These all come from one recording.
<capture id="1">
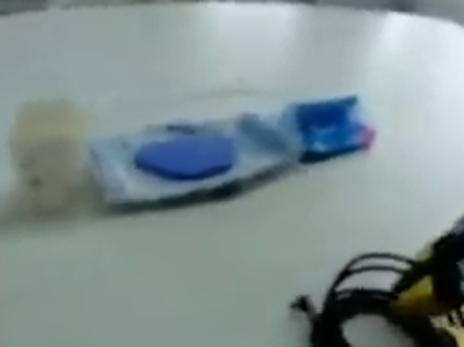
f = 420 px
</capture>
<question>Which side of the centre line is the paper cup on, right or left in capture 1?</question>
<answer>left</answer>
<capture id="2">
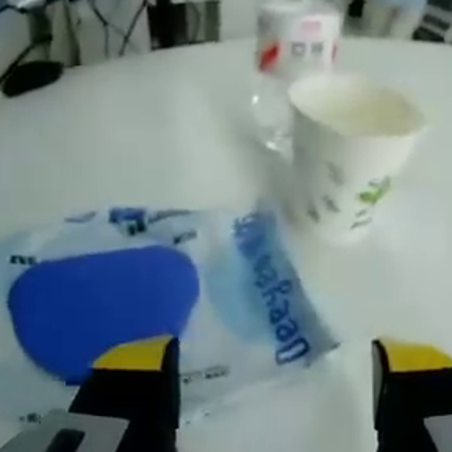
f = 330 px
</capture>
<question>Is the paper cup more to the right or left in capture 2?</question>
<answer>right</answer>
